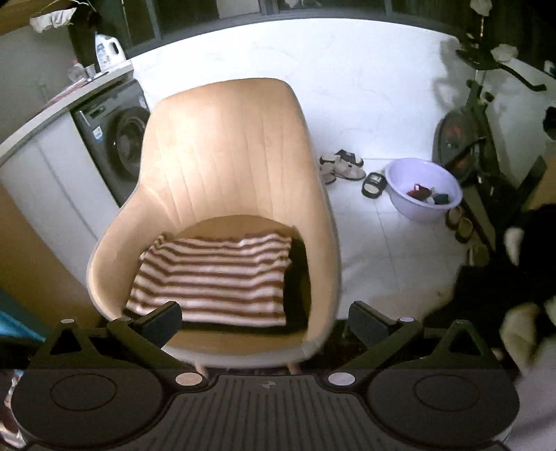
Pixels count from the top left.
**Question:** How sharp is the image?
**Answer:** Fairly clear, blurry at the lower right

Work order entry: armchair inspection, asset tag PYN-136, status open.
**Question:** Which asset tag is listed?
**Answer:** PYN-136

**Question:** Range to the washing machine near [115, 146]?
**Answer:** Approx. 117.3cm.

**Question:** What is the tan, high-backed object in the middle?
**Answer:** It is an armchair.

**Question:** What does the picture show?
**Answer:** A gripper's view of a room with a tan armchair holding a striped cloth, a front-loading machine under a counter, shoes and a lavender basin on a tiled floor.

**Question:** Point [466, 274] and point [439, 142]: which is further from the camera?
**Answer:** Point [439, 142].

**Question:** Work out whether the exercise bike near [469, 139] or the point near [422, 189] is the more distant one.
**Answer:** The point near [422, 189].

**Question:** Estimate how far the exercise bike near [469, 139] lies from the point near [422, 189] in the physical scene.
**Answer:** Approx. 44.5cm.

